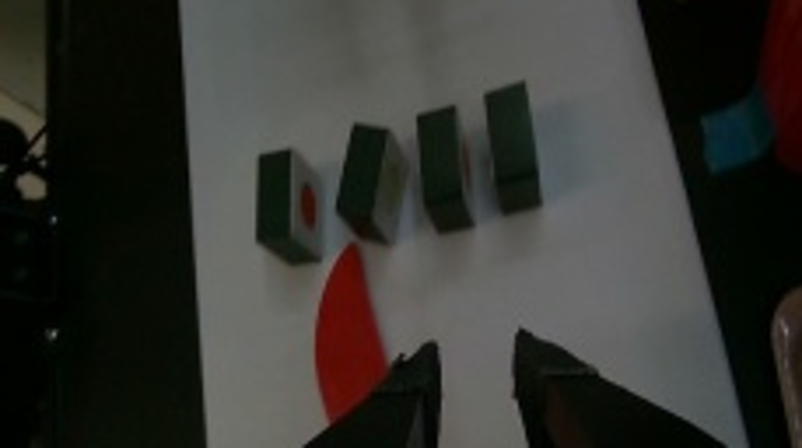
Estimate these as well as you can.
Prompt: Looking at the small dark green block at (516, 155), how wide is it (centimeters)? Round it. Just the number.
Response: 2

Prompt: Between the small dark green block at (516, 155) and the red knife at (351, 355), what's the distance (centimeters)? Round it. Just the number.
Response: 12

